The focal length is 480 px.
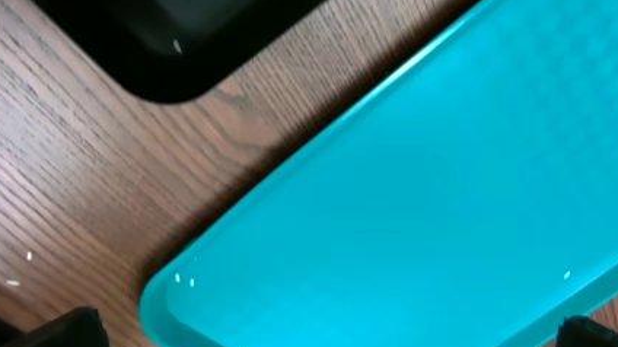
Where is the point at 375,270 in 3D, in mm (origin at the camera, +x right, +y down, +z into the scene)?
(47, 69, 335)

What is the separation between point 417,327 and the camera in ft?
1.239

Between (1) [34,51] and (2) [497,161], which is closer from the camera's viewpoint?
(1) [34,51]

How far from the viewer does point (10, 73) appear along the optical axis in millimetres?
227

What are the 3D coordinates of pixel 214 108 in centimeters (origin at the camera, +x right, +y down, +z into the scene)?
(-5.0, -3.5, 25.5)

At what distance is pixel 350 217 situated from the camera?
1.009ft

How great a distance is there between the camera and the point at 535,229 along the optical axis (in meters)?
0.346

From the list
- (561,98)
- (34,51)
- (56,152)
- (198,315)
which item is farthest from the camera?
(198,315)

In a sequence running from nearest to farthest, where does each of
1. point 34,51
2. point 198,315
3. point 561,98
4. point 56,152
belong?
point 34,51 < point 56,152 < point 561,98 < point 198,315

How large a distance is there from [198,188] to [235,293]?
3.33 inches

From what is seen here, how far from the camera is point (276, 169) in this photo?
0.264 m

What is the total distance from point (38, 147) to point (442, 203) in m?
0.240

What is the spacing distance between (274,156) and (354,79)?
0.064m

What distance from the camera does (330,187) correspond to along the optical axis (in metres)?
0.292

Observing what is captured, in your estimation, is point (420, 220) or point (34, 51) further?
point (420, 220)

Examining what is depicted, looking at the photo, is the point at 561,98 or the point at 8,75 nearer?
the point at 8,75

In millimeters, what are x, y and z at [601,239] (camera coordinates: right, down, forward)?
(234, 53, 366)

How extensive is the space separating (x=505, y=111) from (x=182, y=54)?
0.192 m

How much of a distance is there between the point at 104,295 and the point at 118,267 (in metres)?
0.024

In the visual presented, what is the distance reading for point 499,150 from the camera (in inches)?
11.91

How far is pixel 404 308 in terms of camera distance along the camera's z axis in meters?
0.363

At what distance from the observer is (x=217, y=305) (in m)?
0.323

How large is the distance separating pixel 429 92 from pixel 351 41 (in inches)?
2.23
